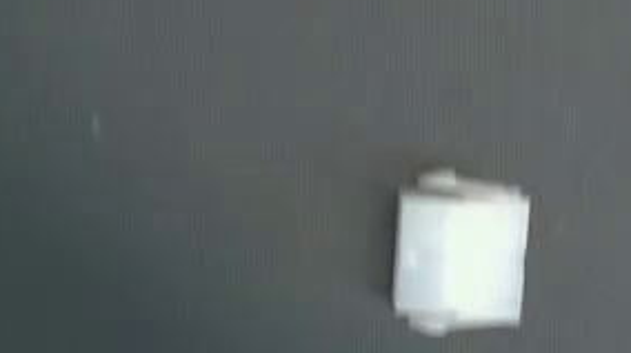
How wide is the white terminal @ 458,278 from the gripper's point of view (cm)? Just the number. 2.4
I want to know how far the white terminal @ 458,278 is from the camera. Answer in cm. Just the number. 25.3
